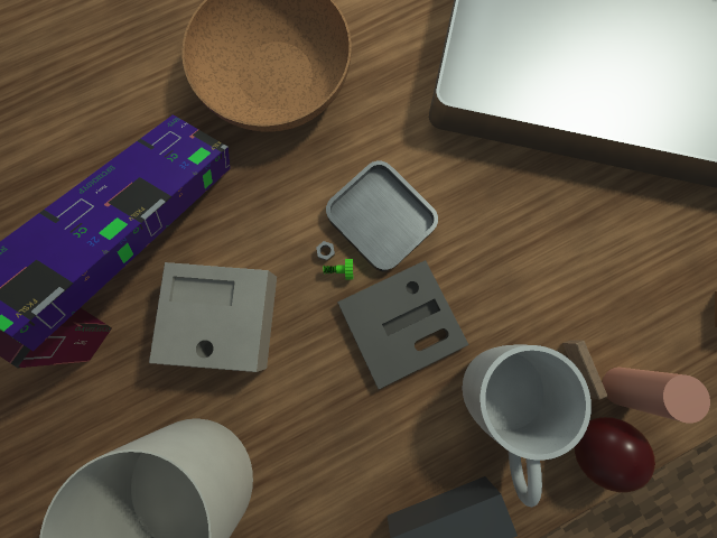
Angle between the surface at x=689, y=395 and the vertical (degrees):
90
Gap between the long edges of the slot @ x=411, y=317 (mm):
12
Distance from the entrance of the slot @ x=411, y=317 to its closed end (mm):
10
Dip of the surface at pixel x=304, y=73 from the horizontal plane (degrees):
0
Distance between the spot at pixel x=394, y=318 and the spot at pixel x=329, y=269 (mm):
76
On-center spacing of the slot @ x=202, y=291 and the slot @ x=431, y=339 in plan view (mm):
205
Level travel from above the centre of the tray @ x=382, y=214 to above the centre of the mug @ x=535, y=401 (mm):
197
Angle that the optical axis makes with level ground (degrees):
81
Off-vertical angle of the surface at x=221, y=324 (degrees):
90
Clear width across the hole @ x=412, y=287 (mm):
12
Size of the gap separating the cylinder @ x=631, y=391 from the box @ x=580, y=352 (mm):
10
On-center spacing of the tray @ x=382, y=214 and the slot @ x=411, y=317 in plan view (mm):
101
